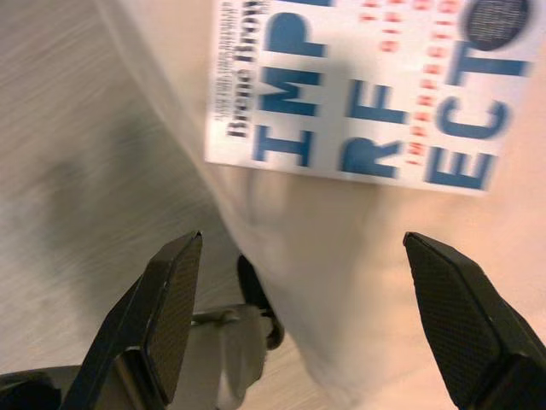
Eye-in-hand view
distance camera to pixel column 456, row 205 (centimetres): 19.5
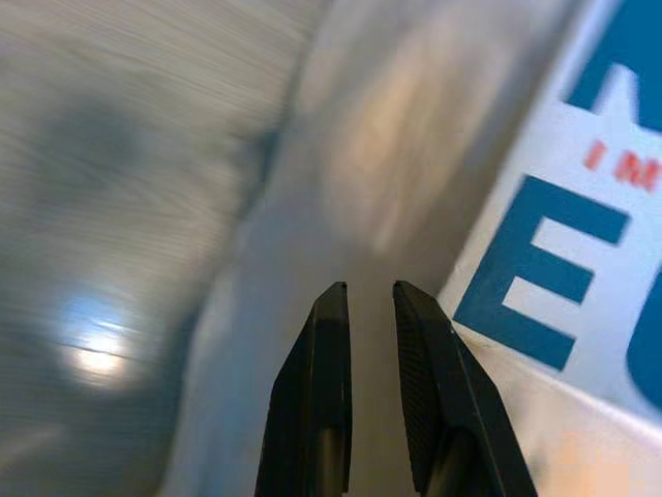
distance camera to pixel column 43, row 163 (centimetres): 41.0
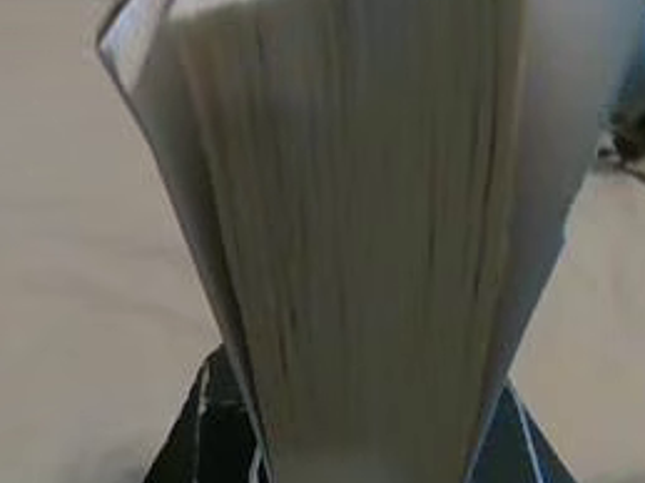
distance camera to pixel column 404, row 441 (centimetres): 6.9
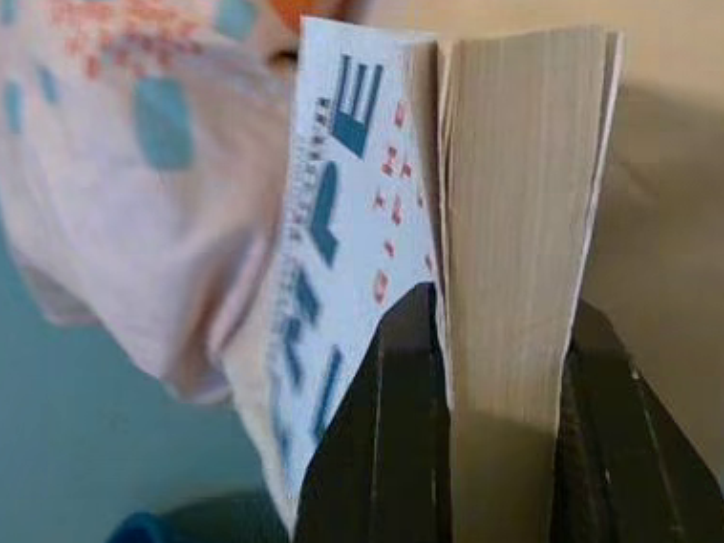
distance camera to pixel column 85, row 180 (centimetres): 32.8
